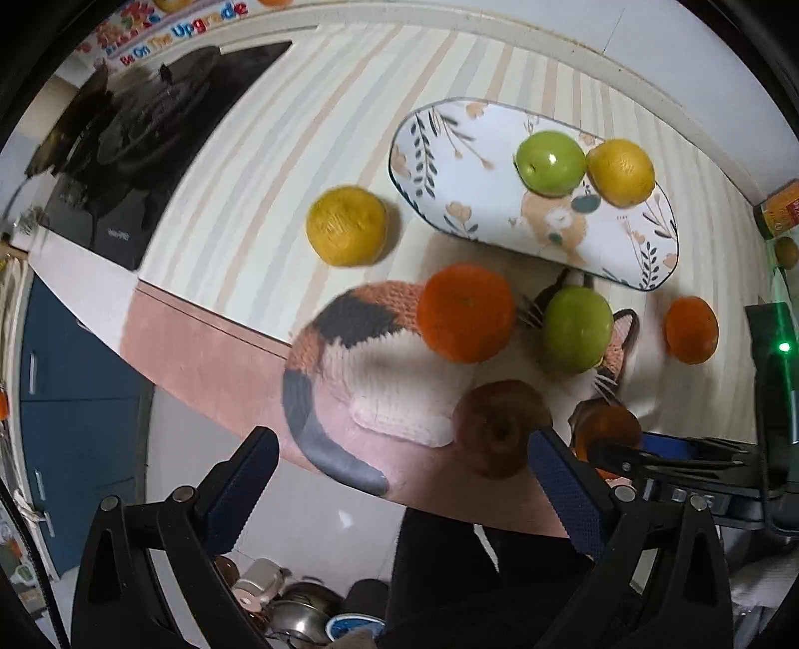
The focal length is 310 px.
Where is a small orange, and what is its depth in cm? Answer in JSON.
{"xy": [467, 309], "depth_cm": 17.3}
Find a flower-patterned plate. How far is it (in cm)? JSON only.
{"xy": [450, 161], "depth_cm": 22.9}
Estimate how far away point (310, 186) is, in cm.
24.1
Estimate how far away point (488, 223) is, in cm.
21.9
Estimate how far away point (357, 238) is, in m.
0.185
